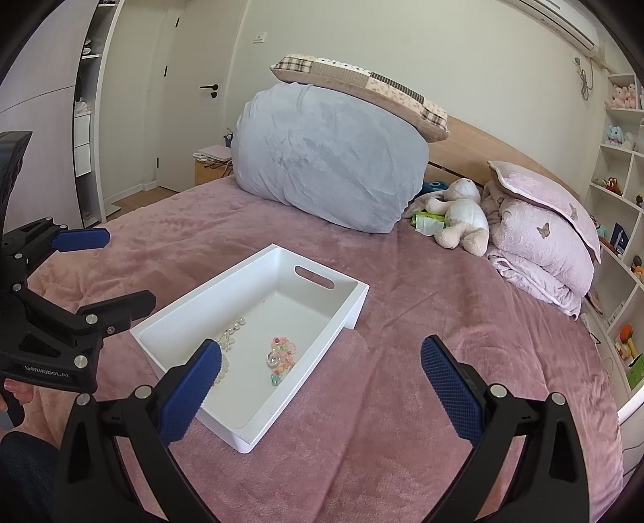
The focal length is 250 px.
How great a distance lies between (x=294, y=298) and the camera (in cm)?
46.0

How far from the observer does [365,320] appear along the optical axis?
0.443 metres

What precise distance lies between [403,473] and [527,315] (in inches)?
27.07

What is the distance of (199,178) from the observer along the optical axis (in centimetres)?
132.2

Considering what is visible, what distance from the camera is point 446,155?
3.606 ft

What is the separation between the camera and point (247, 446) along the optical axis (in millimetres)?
196

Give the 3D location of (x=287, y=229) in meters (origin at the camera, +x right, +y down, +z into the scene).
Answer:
(-0.093, -0.103, 0.664)

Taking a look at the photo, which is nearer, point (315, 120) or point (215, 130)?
point (315, 120)

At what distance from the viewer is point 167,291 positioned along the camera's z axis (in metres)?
0.376

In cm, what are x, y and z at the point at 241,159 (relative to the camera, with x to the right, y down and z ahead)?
(-24.4, -32.8, 67.5)

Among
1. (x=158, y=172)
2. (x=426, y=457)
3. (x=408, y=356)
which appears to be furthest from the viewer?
(x=158, y=172)

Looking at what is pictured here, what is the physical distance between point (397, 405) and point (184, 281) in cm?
41.1

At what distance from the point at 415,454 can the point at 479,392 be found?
259 millimetres

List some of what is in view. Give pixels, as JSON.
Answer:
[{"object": "white plastic bin", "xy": [346, 298]}, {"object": "pastel multicoloured bead bracelet", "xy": [281, 356]}]

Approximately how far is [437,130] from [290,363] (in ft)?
2.626

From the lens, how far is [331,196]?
669 mm

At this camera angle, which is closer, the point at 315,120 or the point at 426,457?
the point at 426,457

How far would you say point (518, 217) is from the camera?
646 millimetres
